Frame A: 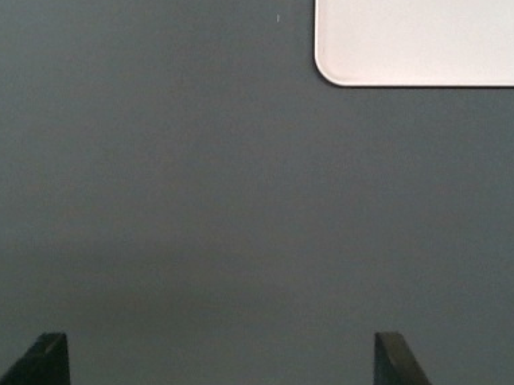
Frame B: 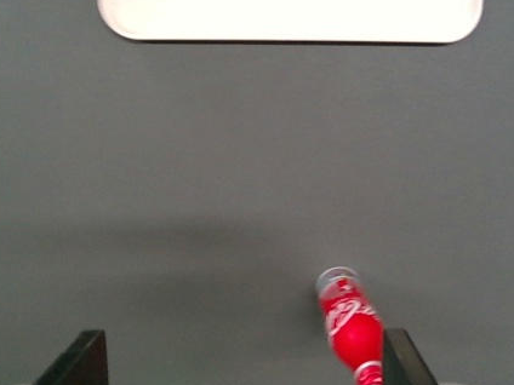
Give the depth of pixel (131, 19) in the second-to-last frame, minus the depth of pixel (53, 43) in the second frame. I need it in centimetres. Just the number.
8
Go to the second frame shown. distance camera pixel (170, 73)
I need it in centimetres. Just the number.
47
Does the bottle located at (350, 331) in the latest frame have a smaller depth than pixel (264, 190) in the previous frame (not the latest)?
yes
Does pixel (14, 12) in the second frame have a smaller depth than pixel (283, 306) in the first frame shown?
yes
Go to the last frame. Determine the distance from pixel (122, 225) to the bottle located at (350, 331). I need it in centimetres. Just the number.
26
